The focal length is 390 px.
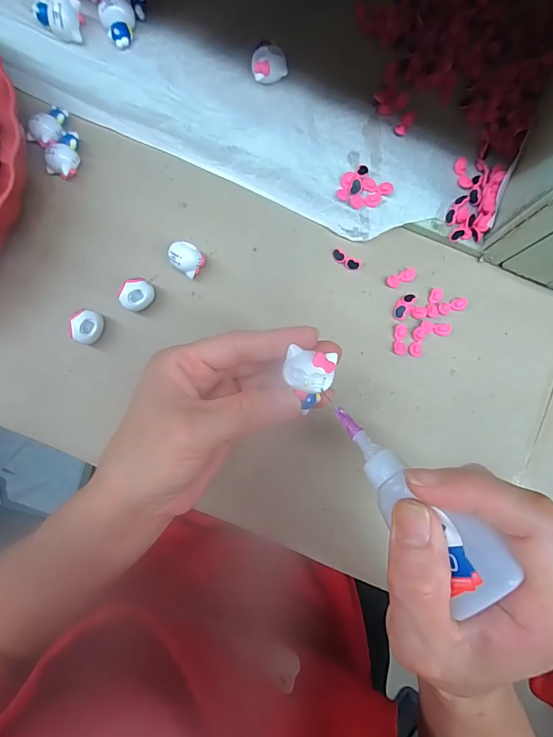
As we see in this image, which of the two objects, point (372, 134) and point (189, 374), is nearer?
point (189, 374)

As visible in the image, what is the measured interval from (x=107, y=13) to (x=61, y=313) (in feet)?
0.738

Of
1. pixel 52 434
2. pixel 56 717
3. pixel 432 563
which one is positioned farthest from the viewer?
pixel 52 434

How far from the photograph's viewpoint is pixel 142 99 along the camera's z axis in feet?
0.979

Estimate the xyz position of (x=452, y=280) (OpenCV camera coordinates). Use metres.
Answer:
(0.144, -0.072, 0.315)

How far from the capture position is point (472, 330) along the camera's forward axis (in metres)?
0.312

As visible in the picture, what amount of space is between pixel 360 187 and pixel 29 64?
0.905 feet

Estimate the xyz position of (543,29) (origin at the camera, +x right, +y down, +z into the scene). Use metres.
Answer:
(0.210, -0.266, 0.303)

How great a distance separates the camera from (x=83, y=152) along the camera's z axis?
1.024ft

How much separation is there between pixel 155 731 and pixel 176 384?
0.158m

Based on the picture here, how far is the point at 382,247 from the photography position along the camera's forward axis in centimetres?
31.0

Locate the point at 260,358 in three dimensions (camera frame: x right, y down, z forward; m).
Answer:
(-0.008, -0.005, 0.202)

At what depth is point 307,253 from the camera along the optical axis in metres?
0.311

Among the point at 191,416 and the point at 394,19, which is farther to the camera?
the point at 394,19

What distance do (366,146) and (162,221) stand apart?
0.171 m

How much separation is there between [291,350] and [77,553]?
0.153 m

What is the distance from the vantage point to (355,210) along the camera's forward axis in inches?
12.07

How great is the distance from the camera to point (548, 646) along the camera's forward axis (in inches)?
4.97

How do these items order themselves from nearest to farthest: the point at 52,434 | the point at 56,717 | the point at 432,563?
the point at 432,563 → the point at 56,717 → the point at 52,434

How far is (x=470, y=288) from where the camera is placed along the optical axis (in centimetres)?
31.6

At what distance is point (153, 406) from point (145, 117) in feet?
0.821

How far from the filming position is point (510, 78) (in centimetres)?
30.5

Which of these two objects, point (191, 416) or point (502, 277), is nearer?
point (191, 416)
